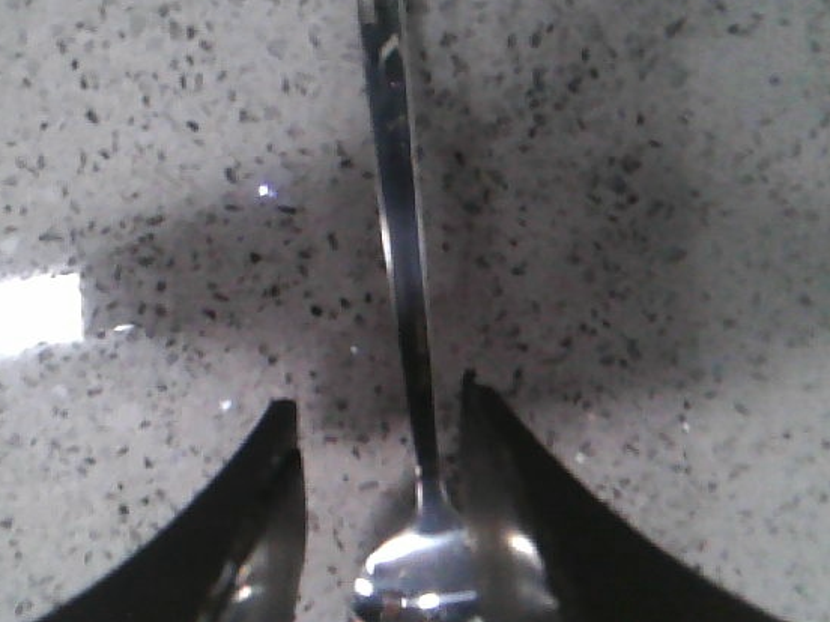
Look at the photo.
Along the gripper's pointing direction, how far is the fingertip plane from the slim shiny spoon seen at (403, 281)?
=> Approximately 25 millimetres.
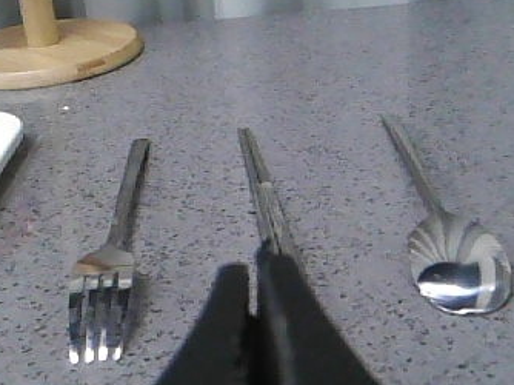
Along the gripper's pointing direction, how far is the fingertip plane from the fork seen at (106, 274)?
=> Approximately 152 millimetres.
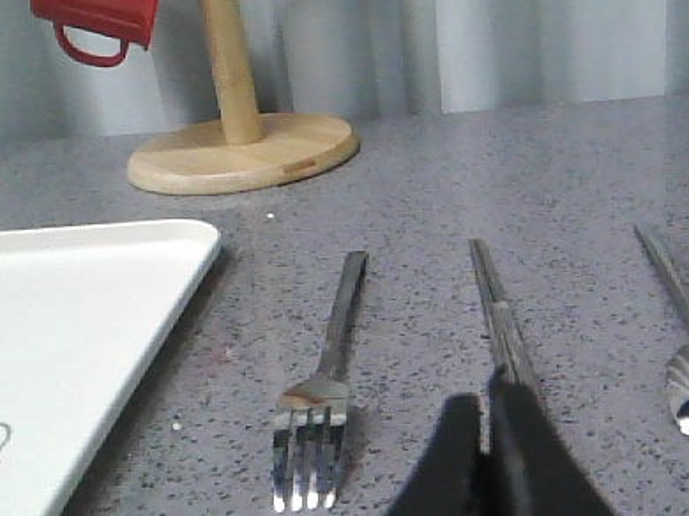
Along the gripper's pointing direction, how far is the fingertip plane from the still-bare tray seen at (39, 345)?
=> Approximately 221 millimetres.
